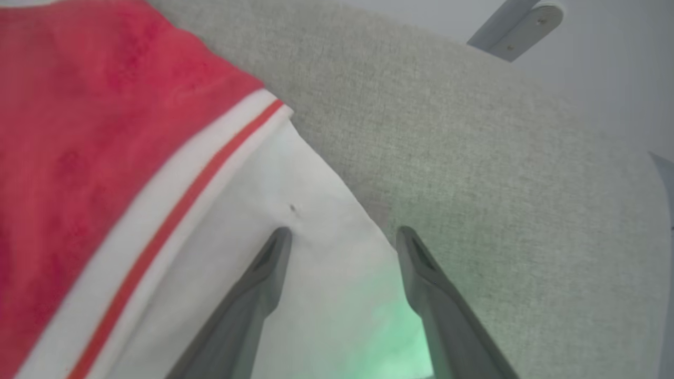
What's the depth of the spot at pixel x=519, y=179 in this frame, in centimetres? 14.9
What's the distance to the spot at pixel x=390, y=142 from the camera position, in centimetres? 13.7
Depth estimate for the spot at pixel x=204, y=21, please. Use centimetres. 13.5
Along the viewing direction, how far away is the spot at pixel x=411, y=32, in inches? 6.0
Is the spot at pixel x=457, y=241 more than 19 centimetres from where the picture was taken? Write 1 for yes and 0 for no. 0
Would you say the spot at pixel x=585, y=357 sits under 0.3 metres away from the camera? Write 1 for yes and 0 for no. 1
